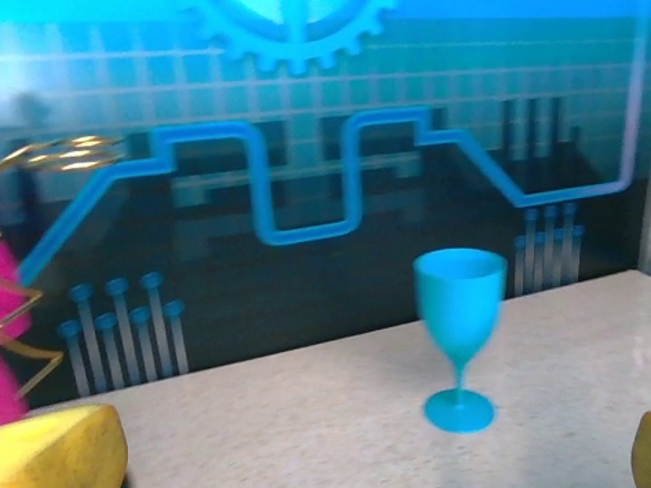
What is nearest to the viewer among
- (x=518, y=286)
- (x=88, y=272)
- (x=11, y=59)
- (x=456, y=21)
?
(x=11, y=59)

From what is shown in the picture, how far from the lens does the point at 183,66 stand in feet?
1.910

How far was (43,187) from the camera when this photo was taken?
57.5 cm

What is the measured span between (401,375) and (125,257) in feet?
1.123

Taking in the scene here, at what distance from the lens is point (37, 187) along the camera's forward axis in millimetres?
573

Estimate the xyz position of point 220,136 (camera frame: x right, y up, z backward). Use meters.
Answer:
(-0.117, 0.121, -0.615)

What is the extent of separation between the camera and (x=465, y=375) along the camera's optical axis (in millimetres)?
615

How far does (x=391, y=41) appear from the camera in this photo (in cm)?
64.5

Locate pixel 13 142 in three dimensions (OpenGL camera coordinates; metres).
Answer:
(-0.309, 0.101, -0.554)

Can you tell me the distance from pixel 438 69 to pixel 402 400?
41.0 centimetres

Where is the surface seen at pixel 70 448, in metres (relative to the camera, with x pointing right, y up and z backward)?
(-0.038, -0.031, -0.083)

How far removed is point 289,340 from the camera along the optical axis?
711 mm

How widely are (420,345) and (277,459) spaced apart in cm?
25.7

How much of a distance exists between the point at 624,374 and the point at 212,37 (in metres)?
0.593

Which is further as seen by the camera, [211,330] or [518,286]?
[518,286]

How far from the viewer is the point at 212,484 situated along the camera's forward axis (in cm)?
48.7

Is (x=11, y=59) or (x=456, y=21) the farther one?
(x=456, y=21)

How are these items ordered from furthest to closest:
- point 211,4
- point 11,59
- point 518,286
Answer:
1. point 518,286
2. point 211,4
3. point 11,59

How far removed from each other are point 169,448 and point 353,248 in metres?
0.319

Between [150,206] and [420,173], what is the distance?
13.30 inches

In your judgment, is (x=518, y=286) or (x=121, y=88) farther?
(x=518, y=286)

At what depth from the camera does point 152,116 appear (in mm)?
587

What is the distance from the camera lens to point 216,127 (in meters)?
0.611
